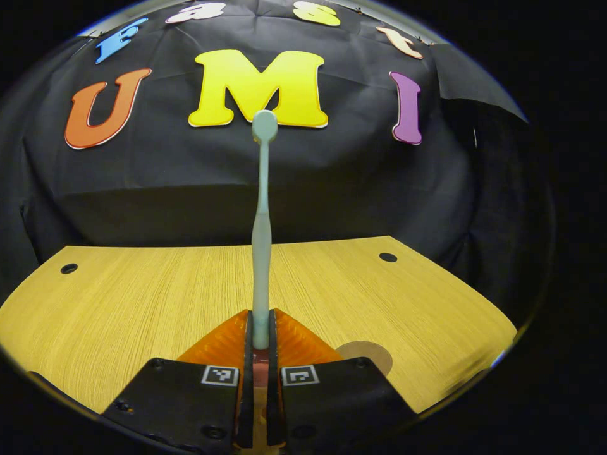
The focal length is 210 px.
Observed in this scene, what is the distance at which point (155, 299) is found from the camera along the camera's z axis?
0.25 metres

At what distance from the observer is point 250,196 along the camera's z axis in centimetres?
47.0

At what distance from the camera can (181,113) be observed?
347mm

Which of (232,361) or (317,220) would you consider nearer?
(232,361)

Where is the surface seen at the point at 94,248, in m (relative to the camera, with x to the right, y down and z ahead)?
(-0.573, 0.065, 0.333)

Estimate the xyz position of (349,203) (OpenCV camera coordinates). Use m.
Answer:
(0.132, -0.076, 0.565)

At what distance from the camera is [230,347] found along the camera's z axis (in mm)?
84

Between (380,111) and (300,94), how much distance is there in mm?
253

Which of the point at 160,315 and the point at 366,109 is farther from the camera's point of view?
the point at 366,109

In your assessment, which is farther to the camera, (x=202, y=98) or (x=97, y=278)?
(x=202, y=98)

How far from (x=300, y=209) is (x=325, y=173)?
0.12 metres

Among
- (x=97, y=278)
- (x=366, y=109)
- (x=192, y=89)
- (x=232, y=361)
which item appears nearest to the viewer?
(x=232, y=361)

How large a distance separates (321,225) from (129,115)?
0.63 m

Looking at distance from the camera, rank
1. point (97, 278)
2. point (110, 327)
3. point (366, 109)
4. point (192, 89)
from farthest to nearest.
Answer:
point (366, 109), point (192, 89), point (97, 278), point (110, 327)

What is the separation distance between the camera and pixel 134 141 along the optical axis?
32.2 centimetres

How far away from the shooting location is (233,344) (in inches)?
3.47

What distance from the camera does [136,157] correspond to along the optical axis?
1.103 ft

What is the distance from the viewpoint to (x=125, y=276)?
27.9cm

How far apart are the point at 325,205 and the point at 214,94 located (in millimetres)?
440

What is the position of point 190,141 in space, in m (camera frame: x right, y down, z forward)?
(-0.252, -0.233, 0.379)

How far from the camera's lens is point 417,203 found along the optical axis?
2.181 feet

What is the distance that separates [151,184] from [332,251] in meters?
0.50

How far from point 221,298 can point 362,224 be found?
47.1 centimetres
